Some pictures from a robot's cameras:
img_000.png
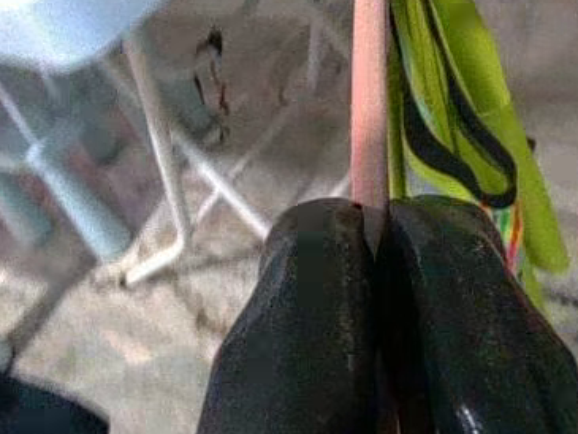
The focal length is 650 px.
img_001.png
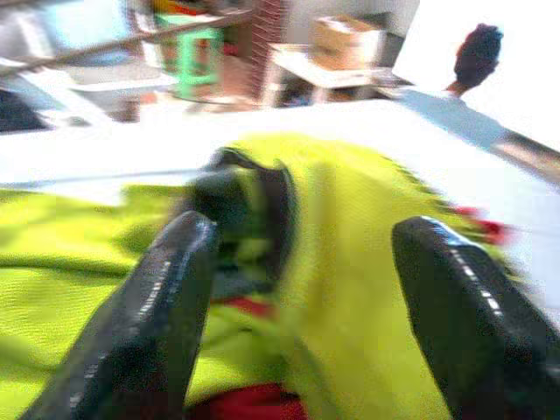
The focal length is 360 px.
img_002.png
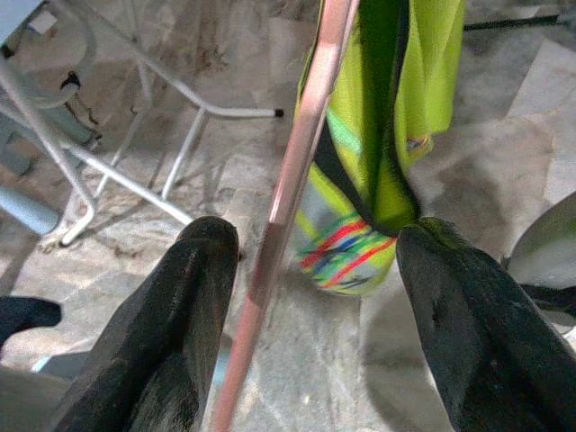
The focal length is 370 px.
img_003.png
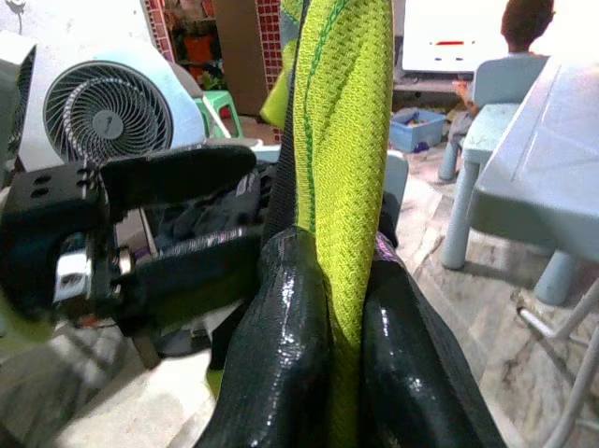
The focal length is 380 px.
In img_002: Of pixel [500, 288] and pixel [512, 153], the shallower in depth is pixel [500, 288].
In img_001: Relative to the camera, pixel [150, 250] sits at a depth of 0.07 m.
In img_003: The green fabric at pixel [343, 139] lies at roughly 0.07 m from the camera.
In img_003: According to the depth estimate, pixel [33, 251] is 0.13 m from the camera.
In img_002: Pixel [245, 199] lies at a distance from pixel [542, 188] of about 0.77 m.
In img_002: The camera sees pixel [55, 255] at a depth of 1.13 m.
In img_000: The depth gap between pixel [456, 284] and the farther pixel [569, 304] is 0.87 m.
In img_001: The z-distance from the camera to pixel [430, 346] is 0.08 m.
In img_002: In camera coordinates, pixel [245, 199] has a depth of 1.06 m.
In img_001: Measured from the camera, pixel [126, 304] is 0.06 m away.
